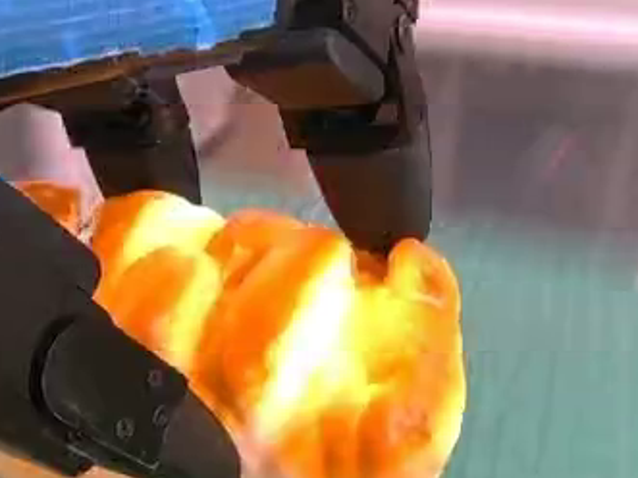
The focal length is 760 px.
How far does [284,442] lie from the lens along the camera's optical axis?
133 millimetres

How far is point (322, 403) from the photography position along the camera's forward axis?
137 millimetres

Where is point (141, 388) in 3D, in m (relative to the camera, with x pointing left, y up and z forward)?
(0.023, -0.019, 0.099)

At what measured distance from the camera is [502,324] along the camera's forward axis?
0.970 ft

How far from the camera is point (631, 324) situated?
0.30 m

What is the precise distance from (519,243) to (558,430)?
113 millimetres

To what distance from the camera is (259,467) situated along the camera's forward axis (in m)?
0.13

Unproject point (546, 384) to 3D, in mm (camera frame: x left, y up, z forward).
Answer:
(-78, -49, 269)

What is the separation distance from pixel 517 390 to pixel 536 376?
11mm

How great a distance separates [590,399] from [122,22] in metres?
0.23

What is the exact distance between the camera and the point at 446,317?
5.81 inches

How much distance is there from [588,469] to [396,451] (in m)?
0.13

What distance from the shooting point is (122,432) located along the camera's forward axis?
97mm

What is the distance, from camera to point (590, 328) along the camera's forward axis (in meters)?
0.30

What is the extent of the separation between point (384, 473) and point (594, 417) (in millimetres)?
148

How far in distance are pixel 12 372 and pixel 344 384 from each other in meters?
0.07

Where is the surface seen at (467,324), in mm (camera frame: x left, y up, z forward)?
(-56, -32, 295)

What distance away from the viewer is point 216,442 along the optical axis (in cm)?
11.2
